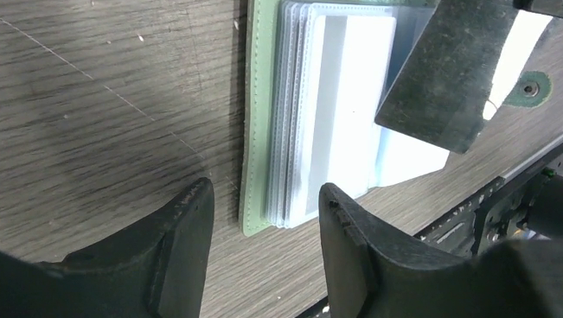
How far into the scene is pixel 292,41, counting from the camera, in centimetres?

13.4cm

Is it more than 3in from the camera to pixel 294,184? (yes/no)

yes

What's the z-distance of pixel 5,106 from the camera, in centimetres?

9.9cm

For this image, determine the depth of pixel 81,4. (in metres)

0.101m

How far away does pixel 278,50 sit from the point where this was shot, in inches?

5.3in

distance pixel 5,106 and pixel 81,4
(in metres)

0.035m

